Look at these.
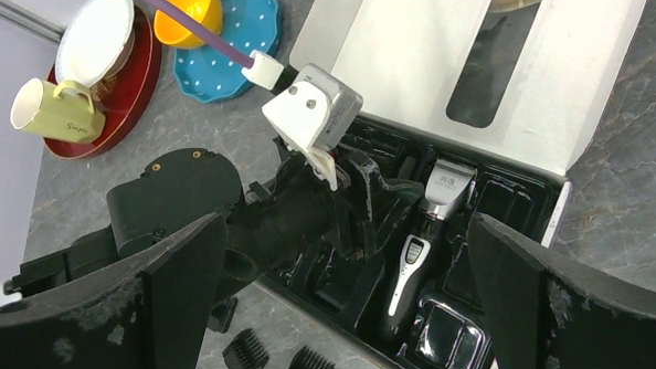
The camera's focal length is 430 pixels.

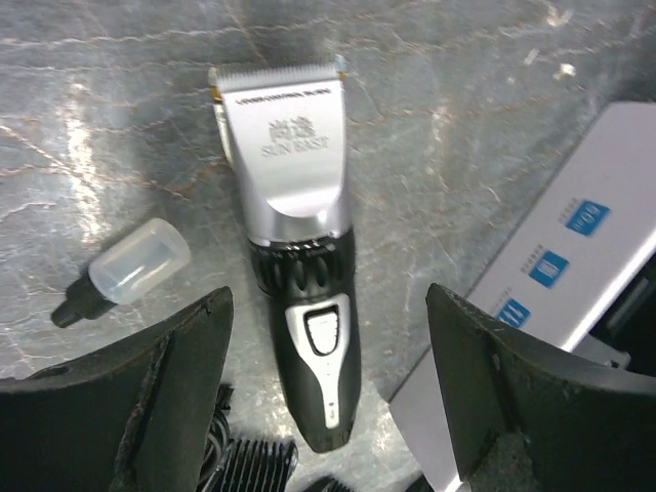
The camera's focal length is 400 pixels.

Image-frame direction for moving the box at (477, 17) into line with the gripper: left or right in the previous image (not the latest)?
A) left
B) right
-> A
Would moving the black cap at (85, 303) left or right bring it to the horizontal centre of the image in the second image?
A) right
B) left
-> A
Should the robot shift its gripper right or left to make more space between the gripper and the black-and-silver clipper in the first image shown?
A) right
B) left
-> B
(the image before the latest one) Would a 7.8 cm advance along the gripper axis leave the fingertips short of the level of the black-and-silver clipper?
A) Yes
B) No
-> A
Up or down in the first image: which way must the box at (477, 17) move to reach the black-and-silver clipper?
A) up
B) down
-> B
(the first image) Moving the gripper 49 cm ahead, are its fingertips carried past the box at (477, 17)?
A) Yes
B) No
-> A
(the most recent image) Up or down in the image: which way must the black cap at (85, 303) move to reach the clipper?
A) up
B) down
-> A
